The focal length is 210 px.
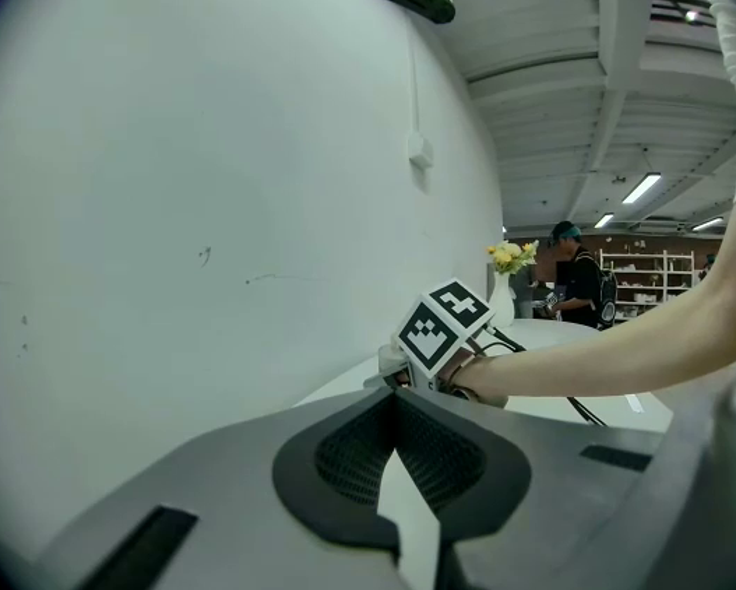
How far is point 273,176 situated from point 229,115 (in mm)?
113

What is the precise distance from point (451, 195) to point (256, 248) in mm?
803

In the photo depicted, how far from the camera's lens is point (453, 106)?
0.832 metres

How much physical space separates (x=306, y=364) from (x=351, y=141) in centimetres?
44.5

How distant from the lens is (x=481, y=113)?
1389mm

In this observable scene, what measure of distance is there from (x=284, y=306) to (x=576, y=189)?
460.5 cm

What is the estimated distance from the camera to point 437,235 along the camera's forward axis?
0.700 metres

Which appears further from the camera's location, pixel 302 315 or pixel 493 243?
pixel 493 243

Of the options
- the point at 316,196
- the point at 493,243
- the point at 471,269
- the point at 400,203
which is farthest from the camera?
the point at 493,243

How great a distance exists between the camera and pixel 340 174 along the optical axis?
1.228 feet

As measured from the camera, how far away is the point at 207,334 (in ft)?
0.788

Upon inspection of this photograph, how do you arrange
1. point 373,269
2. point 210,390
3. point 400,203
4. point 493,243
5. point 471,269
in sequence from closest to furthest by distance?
point 210,390 < point 373,269 < point 400,203 < point 471,269 < point 493,243

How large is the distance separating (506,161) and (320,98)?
305.0cm

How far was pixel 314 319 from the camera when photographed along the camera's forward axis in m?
0.363

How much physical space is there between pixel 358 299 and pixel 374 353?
0.456ft

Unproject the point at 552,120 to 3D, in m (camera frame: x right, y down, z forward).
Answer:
(1.799, -1.761, 1.247)

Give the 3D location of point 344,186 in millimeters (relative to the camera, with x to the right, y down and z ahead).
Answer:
(-50, -211, 386)

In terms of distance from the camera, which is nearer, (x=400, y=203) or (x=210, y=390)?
(x=210, y=390)

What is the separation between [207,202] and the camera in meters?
0.225

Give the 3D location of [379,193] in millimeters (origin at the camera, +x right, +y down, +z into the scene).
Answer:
(22, -236, 460)

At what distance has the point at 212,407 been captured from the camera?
0.240 m

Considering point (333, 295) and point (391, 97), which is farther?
point (391, 97)

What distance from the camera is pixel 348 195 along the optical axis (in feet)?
1.296
